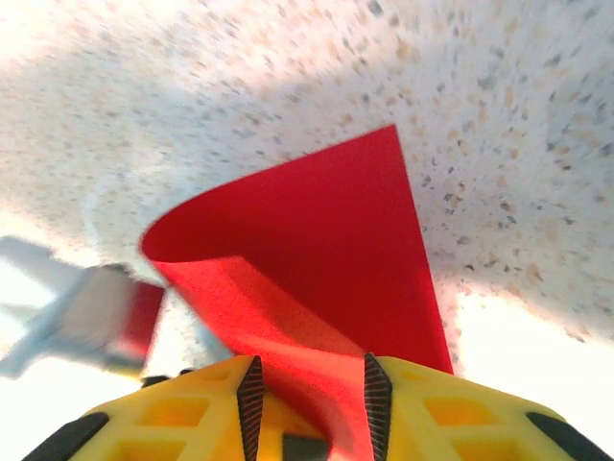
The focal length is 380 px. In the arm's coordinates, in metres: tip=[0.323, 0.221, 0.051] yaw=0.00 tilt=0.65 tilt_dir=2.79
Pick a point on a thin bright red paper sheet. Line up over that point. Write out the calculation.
Thin bright red paper sheet: pixel (297, 258)
Going straight down, the gripper lands at: (385, 312)
Gap right in the picture ~ -0.034 m
Gap up in the picture ~ 0.014 m
Picture right, in the arm's axes = (cos(yaw), sin(yaw)) = (cos(0.00), sin(0.00)) = (1.000, 0.000)
Picture up, in the arm's axes = (-sin(yaw), cos(yaw)) = (0.000, 1.000)
Move = gap right * picture right + gap up * picture up = -0.034 * (1.000, 0.000) + 0.014 * (0.000, 1.000) = (-0.034, 0.014) m
Goal = tip + move = (0.323, 0.221) + (-0.034, 0.014) = (0.289, 0.235) m
Length of the move = sqrt((-0.034)**2 + 0.014**2) = 0.037 m
Already lined up (within 0.02 m)? 0.037 >= 0.02, so no
